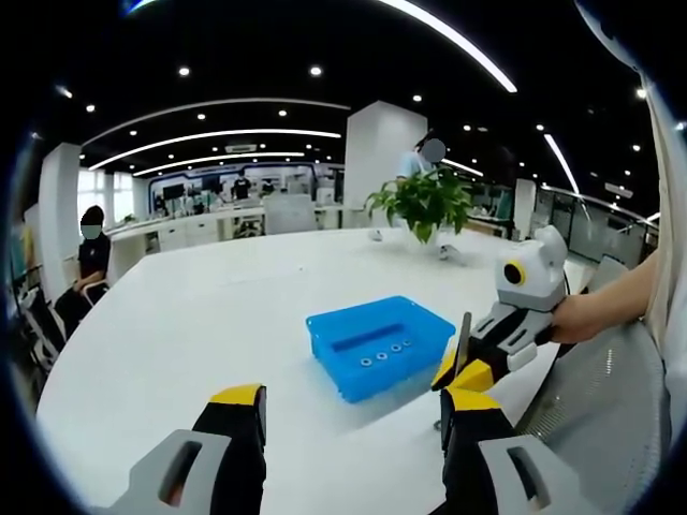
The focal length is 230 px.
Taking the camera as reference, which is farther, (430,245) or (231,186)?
(231,186)

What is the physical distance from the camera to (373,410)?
8.57 inches

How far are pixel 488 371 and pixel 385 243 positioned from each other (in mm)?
878

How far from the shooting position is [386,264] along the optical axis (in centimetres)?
70.4

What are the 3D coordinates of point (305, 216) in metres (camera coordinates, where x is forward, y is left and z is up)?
(1.917, 0.444, 0.559)

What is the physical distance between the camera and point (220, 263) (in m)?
0.654

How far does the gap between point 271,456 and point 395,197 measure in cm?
81.4

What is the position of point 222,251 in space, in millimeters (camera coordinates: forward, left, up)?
(800, 538, 112)

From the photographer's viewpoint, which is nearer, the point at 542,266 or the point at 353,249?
the point at 542,266

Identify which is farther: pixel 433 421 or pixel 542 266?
pixel 433 421

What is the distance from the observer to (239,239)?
3.233 feet

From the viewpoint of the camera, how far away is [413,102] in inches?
108.83

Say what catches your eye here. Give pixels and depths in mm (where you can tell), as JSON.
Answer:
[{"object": "potted plant", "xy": [424, 205], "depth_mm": 655}, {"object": "container", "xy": [334, 343]}]

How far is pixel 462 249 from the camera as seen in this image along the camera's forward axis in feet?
3.215

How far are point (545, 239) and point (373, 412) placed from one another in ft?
0.833

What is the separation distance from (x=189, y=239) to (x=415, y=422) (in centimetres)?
280.6

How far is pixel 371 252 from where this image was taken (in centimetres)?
82.5

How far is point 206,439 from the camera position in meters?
0.048
